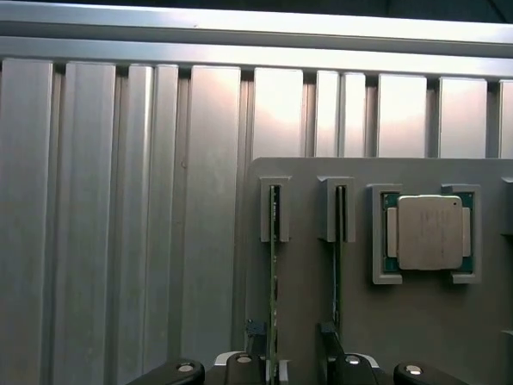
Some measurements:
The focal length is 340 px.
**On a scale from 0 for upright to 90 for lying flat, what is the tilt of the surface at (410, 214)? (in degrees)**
88

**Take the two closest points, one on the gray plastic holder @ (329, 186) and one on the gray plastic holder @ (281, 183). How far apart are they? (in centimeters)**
1.8

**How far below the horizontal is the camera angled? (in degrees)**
86

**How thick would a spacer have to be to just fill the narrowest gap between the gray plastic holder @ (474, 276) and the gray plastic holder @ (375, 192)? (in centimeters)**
2.7

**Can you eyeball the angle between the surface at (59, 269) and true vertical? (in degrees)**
90

